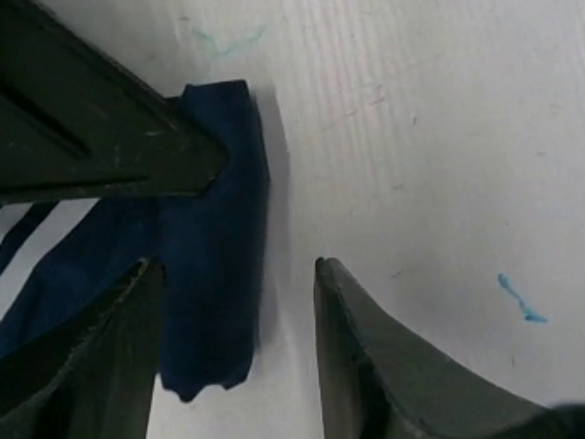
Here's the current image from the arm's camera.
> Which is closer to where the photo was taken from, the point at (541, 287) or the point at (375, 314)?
The point at (375, 314).
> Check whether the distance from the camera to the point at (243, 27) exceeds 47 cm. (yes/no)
No.
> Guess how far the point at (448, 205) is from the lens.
18.0 cm.
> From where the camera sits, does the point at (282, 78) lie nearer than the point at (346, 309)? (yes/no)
No.
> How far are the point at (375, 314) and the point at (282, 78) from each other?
9.8 cm.
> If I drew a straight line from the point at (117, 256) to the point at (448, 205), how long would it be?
9.8 cm.
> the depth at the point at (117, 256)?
20.0 cm.
